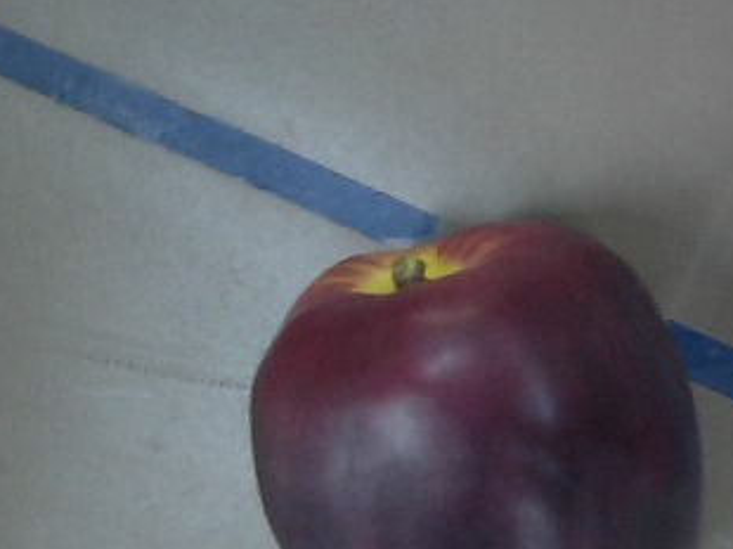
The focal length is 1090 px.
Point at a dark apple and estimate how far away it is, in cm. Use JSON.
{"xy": [474, 429], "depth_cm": 16.0}
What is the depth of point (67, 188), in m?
0.231
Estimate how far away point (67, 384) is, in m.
0.241
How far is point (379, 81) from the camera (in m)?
0.216
